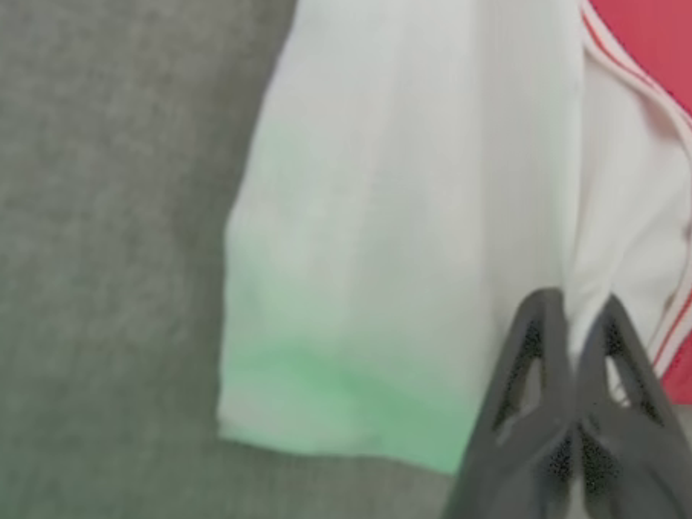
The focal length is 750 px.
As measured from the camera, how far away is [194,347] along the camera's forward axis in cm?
12.6

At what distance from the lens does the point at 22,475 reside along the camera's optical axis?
0.110 m

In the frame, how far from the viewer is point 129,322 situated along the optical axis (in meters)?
0.122

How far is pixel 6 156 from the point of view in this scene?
0.118m

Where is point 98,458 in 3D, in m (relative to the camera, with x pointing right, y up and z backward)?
(-0.031, -0.026, -0.115)

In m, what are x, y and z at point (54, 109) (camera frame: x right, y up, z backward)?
(-0.041, 0.022, -0.123)

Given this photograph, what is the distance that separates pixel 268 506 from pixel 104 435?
0.086 ft

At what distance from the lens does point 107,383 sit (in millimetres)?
118

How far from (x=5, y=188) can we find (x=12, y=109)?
1.2cm

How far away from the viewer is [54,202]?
120mm

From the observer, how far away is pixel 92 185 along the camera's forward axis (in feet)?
0.406

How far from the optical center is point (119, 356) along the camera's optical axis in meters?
0.120

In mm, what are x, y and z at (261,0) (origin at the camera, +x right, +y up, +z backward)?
(-16, 49, -150)

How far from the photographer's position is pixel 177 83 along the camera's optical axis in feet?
0.444
